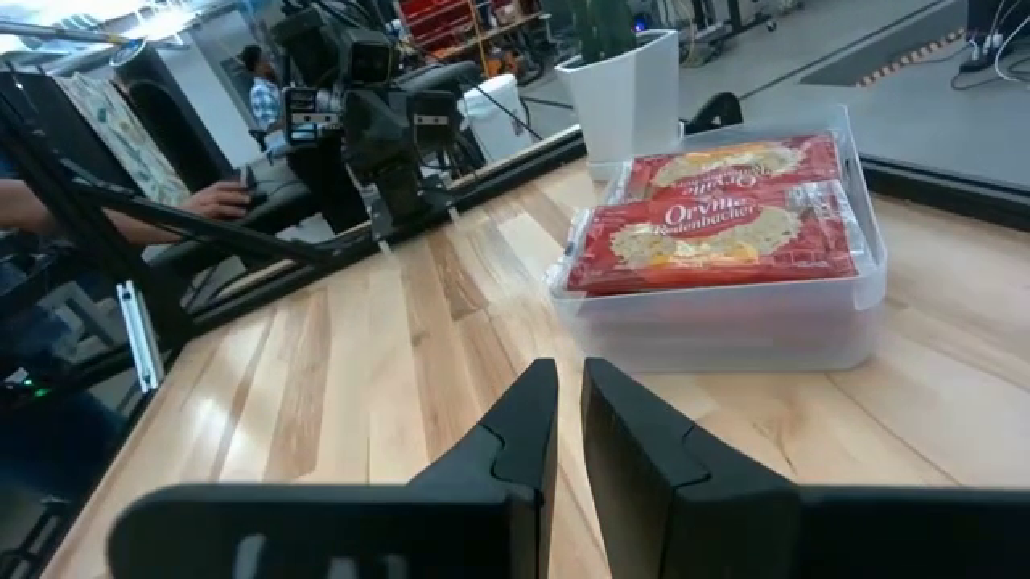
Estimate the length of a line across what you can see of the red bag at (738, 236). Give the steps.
Actual size ≈ 16.2 cm
Edges: (574, 249), (856, 227)
Apparent size = sqrt((856 - 574)^2 + (249 - 227)^2) = 283 px
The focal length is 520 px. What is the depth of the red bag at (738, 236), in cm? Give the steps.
Distance from the camera = focal length * actual size / apparent size = 520 * 16.2 / 283 = 29.8 cm
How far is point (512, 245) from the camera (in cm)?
59.8
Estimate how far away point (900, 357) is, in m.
0.28
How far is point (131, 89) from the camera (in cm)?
142.1
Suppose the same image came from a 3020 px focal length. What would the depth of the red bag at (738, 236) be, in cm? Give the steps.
Distance from the camera = focal length * actual size / apparent size = 3020 * 16.2 / 283 = 172.9 cm
